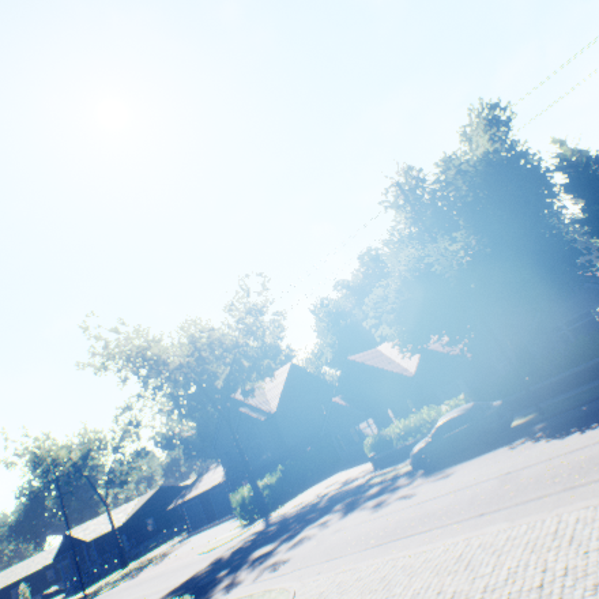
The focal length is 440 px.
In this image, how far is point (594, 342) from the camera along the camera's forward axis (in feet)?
64.7

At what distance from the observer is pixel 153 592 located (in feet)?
86.2

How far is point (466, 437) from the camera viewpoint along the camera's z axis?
18.3 meters

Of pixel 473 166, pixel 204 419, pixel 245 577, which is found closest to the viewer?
pixel 245 577

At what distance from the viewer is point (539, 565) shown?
7587 millimetres

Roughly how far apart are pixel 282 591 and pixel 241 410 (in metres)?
32.1

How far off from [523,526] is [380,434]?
17769 millimetres

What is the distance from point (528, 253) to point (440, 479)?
10.3m

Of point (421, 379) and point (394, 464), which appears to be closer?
point (394, 464)

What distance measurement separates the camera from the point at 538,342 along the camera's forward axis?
95.7 ft

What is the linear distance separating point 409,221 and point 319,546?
17944 millimetres

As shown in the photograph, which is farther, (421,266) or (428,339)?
(421,266)

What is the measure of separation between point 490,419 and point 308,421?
3151 centimetres

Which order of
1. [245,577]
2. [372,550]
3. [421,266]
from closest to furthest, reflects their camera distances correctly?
[372,550]
[245,577]
[421,266]

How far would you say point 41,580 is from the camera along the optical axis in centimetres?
7740

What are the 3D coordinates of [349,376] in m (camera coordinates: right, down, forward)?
(4.50, 6.65, 39.00)

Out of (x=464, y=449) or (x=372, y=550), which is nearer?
(x=372, y=550)

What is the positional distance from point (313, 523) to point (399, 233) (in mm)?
16500

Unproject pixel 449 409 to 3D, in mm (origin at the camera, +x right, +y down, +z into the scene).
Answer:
(8155, 5817, 23656)

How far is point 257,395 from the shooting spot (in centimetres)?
4842

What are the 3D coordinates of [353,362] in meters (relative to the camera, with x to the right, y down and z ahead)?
(4.77, 5.35, 38.14)

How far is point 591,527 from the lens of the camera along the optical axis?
782 centimetres

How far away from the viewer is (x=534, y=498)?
1043cm
